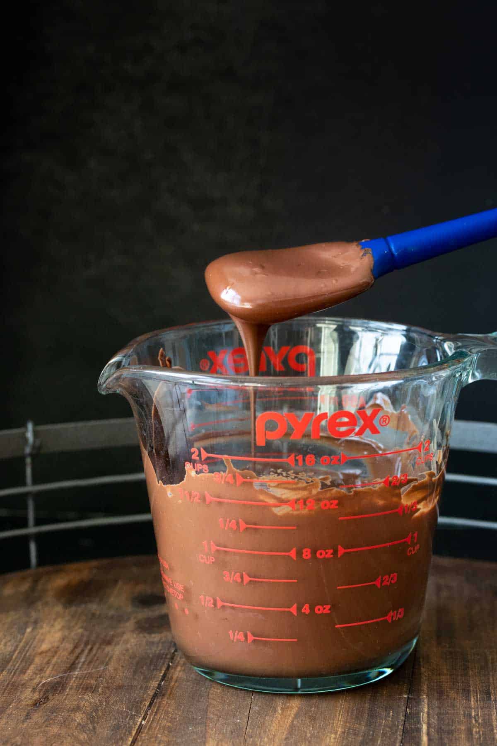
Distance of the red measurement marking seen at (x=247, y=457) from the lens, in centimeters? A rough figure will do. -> It's 42 cm away.
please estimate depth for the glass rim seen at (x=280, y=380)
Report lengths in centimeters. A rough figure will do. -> It's about 39 cm away.
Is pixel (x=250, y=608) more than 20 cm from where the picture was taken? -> Yes.
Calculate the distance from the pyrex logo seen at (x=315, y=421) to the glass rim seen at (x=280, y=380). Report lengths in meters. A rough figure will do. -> About 0.02 m apart.
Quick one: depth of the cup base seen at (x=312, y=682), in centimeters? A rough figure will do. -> I'd estimate 42 cm.
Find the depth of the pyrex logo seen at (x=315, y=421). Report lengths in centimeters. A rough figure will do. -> It's roughly 40 cm from the lens.
